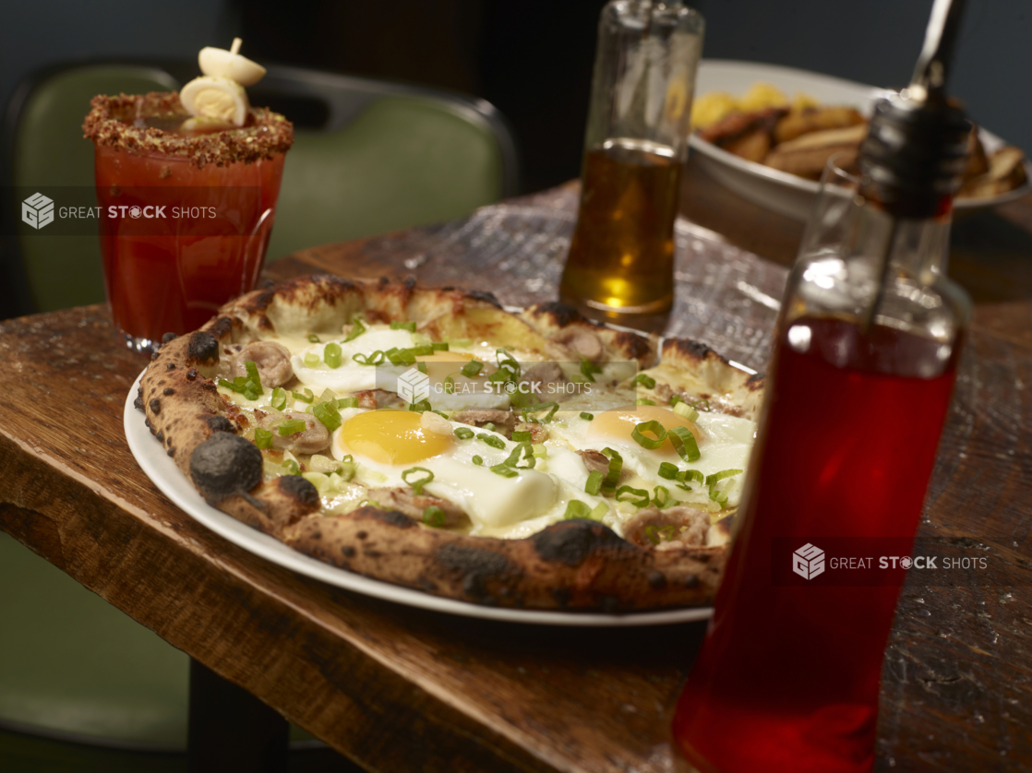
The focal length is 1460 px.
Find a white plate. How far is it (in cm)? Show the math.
Location: (351, 579)
Edge pixels: (132, 451), (706, 616)
Span in the image = sqrt((706 - 132)**2 + (616 - 451)**2) = 597 px
Real span ~ 21.4 cm
Depth = focal length * real span / span in the image = 1460 * 21.4 / 597 = 52.3 cm
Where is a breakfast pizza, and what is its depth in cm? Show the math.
Location: (462, 440)
Edge pixels: (141, 384), (740, 492)
Span in the image = sqrt((740 - 141)**2 + (492 - 384)**2) = 609 px
Real span ~ 24.9 cm
Depth = focal length * real span / span in the image = 1460 * 24.9 / 609 = 59.7 cm
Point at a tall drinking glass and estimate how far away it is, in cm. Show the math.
Location: (181, 210)
Edge pixels: (151, 349), (176, 95)
Span in the image = sqrt((176 - 151)**2 + (349 - 95)**2) = 255 px
Real span ~ 12.4 cm
Depth = focal length * real span / span in the image = 1460 * 12.4 / 255 = 71.0 cm
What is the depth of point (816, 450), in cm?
46.4
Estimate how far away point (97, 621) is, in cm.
79.0
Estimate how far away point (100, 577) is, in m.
0.599
